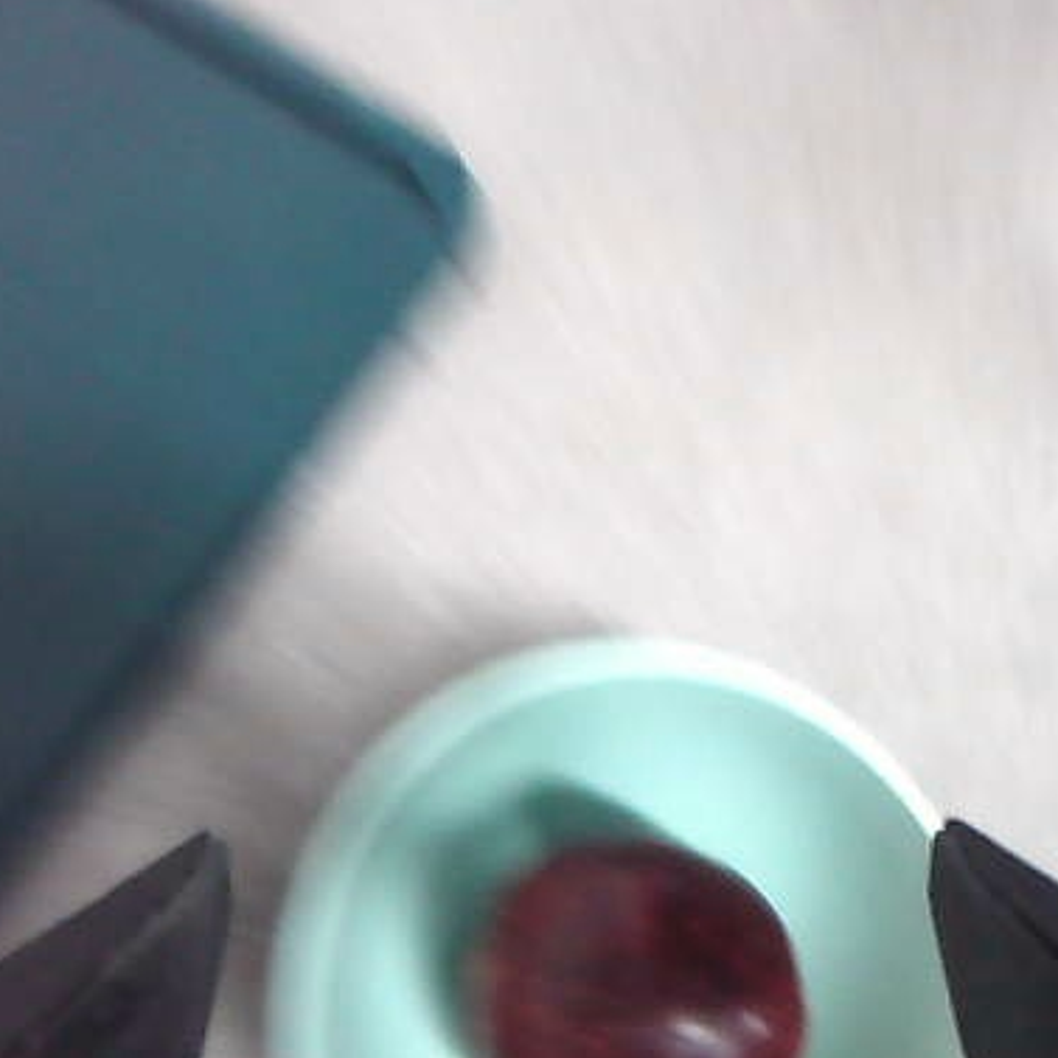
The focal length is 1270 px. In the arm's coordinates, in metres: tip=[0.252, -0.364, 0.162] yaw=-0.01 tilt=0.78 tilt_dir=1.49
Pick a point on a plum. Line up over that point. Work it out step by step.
Plum: pixel (644, 1011)
Going straight down, the gripper lands at: (557, 969)
Offset right in the image ≈ 0.014 m
Offset up in the image ≈ -0.007 m
Image right, in the arm's axes = (cos(yaw), sin(yaw)) = (cos(-0.01), sin(-0.01)) = (1.000, -0.010)
Image up, in the arm's axes = (-sin(yaw), cos(yaw)) = (0.010, 1.000)
Move = offset right × image right + offset up × image up = 0.014 × (1.000, -0.010) + (-0.007) × (0.010, 1.000) = (0.014, -0.007) m
Goal = tip + move = (0.252, -0.364) + (0.014, -0.007) = (0.266, -0.371) m
Length of the move = √(0.014² + (-0.007)²) = 0.016 m
Lined up to begin with (within 0.02 m)? 0.016 < 0.02, so yes
